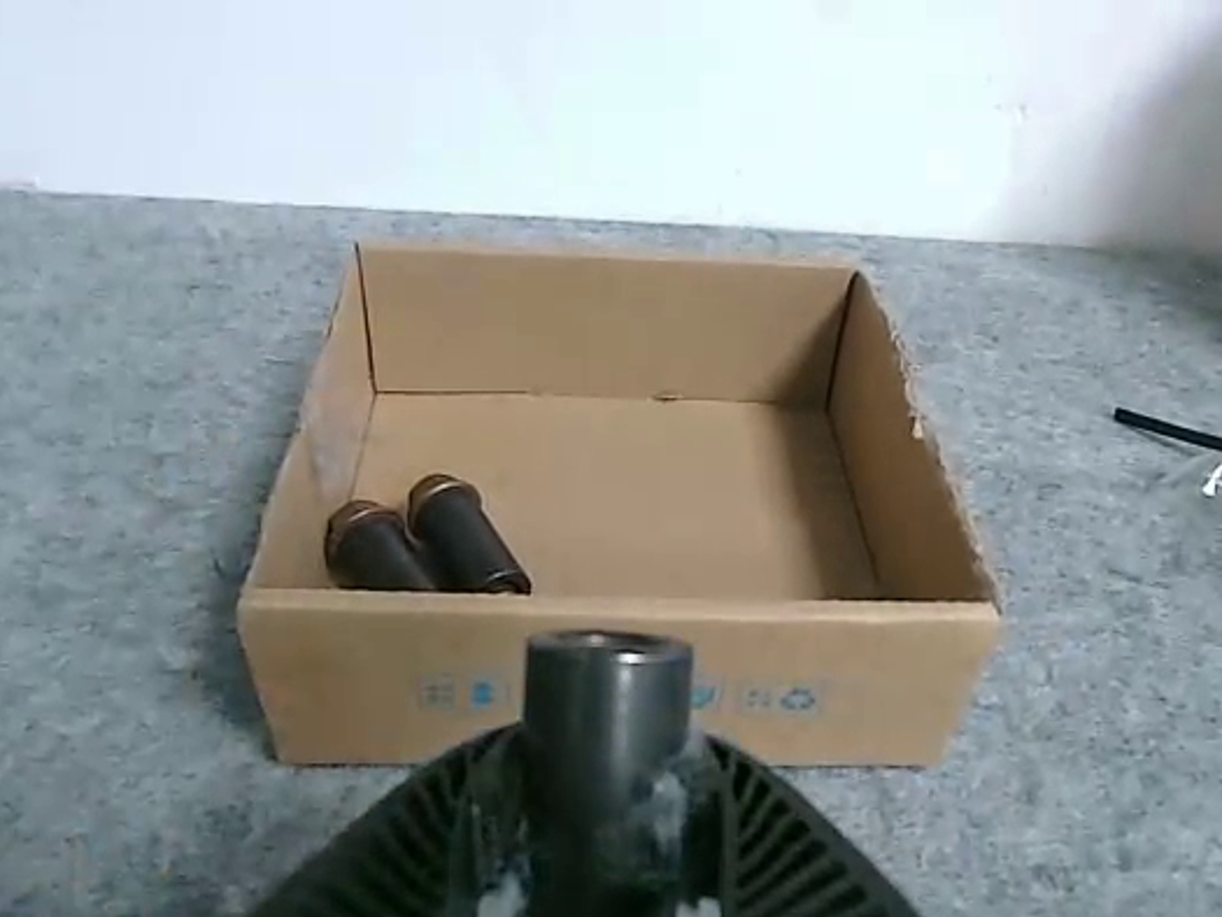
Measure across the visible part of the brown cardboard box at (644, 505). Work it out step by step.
Real span ≈ 15.3 cm
Endpoints: (271, 504), (958, 507)
Span in pixels = √((958 - 271)² + (507 - 504)²) = 687 px
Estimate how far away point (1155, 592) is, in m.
0.297
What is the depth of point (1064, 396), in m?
0.368
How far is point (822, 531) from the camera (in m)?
0.302
